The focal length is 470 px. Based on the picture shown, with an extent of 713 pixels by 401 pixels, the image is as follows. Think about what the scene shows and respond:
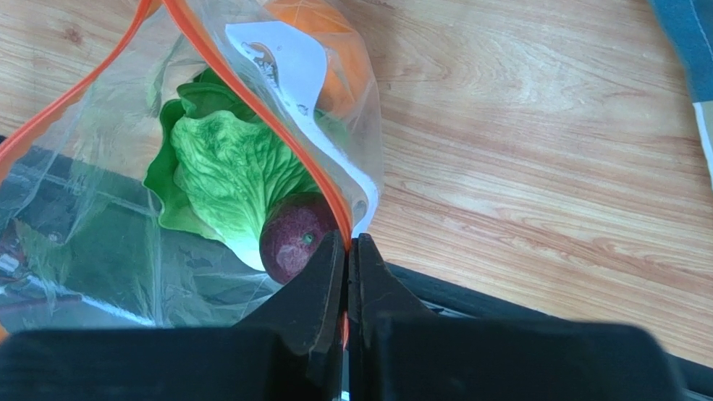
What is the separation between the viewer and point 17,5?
381 millimetres

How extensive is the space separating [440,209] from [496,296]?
0.09m

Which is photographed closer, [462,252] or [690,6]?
[690,6]

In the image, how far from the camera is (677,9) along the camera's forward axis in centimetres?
25.3

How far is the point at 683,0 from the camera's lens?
249 millimetres

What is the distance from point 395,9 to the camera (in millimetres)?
322

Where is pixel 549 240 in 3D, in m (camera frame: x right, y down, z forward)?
(0.150, 0.031, 0.368)

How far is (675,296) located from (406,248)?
20.9 centimetres

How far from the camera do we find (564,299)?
0.39 m

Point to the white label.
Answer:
[285,59]

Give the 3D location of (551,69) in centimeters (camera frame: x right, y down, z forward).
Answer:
(13.3, -8.9, 31.7)

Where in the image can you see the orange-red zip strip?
(150,4)

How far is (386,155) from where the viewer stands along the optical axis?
14.44 inches

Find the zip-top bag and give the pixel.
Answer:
[84,200]

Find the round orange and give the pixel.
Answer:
(351, 59)

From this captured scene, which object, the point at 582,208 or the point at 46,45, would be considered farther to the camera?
the point at 46,45

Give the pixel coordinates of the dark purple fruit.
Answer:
(296, 239)

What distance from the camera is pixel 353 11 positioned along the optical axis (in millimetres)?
327

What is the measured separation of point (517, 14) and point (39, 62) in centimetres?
39.8

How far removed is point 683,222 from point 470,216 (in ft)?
0.49

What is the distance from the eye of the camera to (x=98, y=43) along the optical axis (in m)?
0.38

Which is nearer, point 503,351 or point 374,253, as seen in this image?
point 503,351
